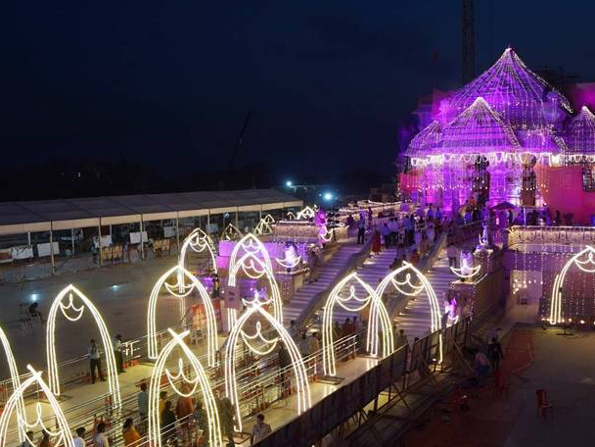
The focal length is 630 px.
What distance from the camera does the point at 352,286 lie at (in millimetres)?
21271

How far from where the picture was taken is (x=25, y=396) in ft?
56.4

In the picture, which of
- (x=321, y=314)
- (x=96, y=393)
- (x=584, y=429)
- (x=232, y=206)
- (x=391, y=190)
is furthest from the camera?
(x=391, y=190)

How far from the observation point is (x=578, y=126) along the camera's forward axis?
35009 mm

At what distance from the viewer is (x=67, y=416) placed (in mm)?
15168

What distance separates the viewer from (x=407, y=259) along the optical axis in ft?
78.9

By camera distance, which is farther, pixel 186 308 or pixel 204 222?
pixel 204 222

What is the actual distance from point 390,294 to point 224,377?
853cm

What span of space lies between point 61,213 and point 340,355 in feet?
78.1

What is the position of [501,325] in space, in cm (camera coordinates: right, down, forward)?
(723, 362, 2160)

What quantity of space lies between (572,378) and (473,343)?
10.3 feet

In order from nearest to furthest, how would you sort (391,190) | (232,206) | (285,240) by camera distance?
(285,240)
(232,206)
(391,190)

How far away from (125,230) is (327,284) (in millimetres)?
37582

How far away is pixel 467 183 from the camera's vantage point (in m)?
36.4

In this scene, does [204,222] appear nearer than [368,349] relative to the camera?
No

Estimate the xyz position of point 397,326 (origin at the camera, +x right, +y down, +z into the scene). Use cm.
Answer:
(336, 342, 2062)

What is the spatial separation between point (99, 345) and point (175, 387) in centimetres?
637

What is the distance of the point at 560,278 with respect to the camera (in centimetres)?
2130

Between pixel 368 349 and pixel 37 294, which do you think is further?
pixel 37 294

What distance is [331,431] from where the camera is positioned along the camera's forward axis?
12728 millimetres

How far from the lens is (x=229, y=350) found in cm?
1377

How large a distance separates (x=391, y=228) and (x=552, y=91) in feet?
56.5

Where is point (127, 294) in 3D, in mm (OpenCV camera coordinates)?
(-7780, 3288, 30459)
